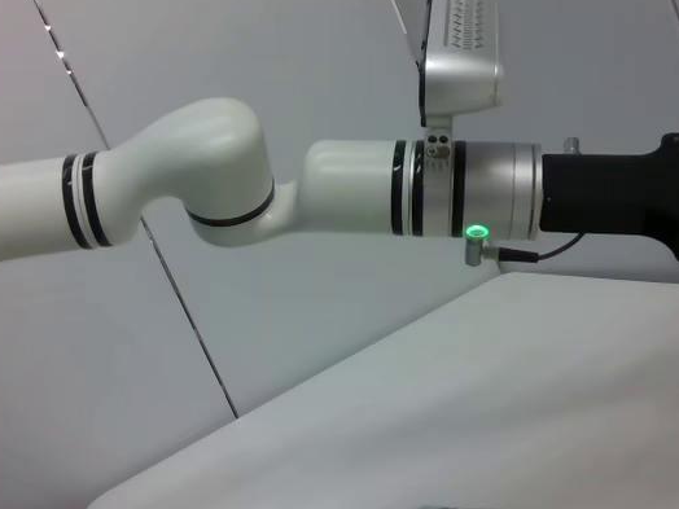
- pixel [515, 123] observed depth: 902 mm
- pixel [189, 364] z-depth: 926 mm
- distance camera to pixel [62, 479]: 884 mm
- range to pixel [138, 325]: 904 mm
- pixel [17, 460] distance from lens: 867 mm
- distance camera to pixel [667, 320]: 705 mm
